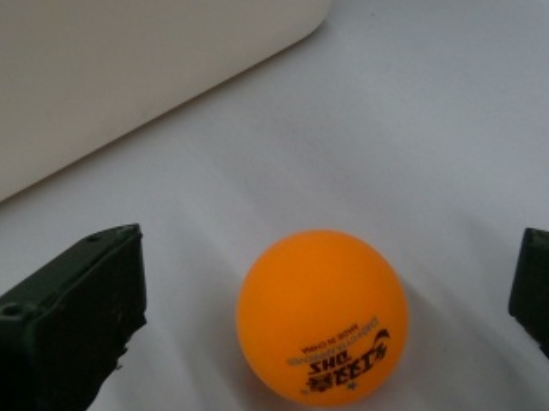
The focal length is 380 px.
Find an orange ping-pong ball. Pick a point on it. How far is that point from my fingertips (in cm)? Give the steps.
Where the fingertips would meet: at (318, 230), depth: about 11.2 cm
Orange ping-pong ball: at (321, 316), depth: about 7.4 cm
Forward = object depth - fingertip depth = 7.4 - 11.2 = -3.8 cm
Right of the fingertips: about -0.2 cm
Down from the fingertips: about 1.4 cm
Total distance = sqrt(forward^2 + right^2 + down^2) = sqrt((-3.8)^2 + (-0.2)^2 + 1.4^2) = 4.1 cm
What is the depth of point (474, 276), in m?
0.115
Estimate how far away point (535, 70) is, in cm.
16.6
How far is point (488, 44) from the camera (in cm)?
17.7
